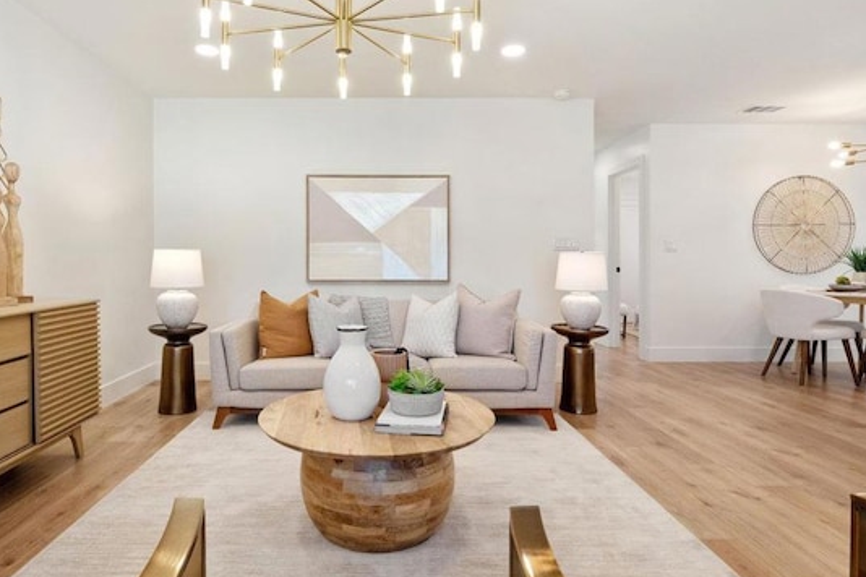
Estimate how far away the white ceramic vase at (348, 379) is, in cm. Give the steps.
Edges: (352, 324), (352, 422)
True span ~ 39.3 cm
Span in pixels = 422 - 324 = 98 px
Focal length ~ 530 px
Depth = focal length * true span / span in pixels = 530 * 39.3 / 98 = 212.5 cm
